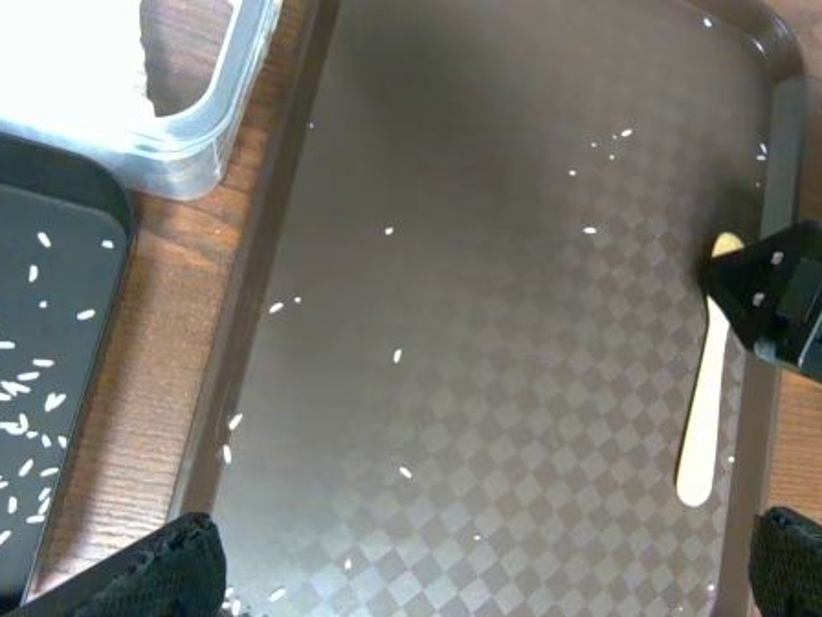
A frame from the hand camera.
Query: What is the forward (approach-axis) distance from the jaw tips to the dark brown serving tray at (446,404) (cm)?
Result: 17.7 cm
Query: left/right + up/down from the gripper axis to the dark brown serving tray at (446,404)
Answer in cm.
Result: 1.6 cm left / 8.9 cm down
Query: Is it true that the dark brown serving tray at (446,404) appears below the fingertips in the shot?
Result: no
